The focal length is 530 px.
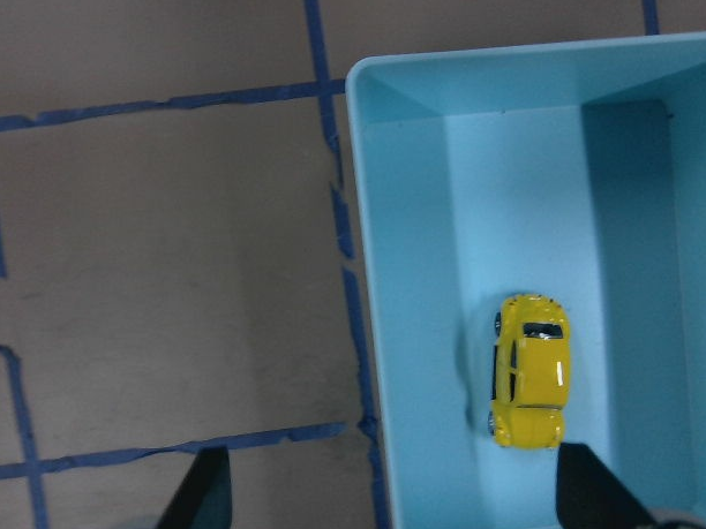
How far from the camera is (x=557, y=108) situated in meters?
0.374

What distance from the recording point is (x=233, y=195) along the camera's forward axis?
37.0 cm

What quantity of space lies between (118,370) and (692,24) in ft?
1.559

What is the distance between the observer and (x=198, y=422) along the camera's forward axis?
377 millimetres

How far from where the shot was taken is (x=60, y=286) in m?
0.369

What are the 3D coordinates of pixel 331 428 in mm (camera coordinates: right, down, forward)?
(-15, 117, 380)

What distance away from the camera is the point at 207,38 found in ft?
1.193

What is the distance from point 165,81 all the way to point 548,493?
0.399 m

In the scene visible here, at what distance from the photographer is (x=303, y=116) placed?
1.208 ft

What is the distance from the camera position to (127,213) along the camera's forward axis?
36.8cm

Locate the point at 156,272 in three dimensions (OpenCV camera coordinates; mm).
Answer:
(-137, 6, 371)

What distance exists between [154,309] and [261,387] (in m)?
0.093

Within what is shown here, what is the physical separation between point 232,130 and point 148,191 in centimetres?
7.2

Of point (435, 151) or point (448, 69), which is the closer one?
point (448, 69)

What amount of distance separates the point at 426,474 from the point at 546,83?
27.6 cm

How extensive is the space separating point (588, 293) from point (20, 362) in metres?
0.403

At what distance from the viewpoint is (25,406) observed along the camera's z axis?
37.3cm

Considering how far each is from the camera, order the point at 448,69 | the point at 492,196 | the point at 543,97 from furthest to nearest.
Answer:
the point at 492,196, the point at 543,97, the point at 448,69

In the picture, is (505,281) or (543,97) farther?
(505,281)

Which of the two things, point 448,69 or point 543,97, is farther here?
point 543,97

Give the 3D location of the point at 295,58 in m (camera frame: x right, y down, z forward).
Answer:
(-0.039, -0.142, 0.366)

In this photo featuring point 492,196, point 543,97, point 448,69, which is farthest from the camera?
point 492,196

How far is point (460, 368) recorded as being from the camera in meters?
0.380
